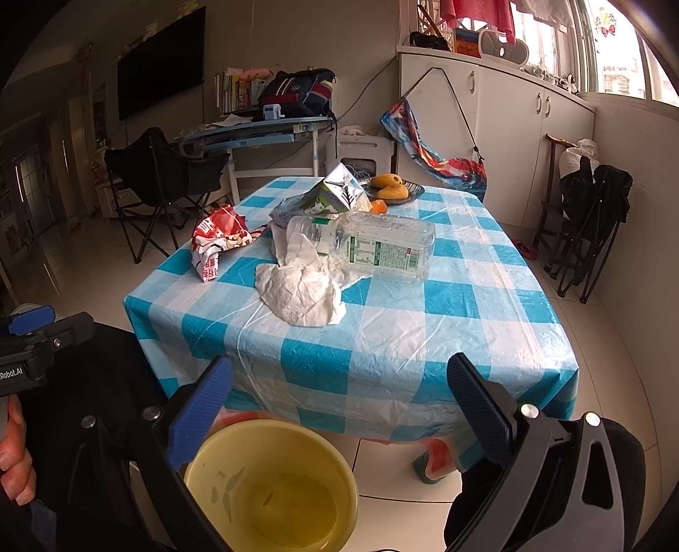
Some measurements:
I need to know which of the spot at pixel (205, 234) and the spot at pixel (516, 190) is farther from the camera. the spot at pixel (516, 190)
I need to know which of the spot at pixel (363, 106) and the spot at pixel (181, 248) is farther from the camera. the spot at pixel (363, 106)
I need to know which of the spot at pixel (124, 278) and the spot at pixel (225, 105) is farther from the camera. the spot at pixel (225, 105)
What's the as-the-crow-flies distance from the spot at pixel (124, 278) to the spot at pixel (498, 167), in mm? about 2037 mm
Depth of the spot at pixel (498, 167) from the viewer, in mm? about 1091 mm
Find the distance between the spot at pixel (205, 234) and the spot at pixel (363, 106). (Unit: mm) about 1425 mm
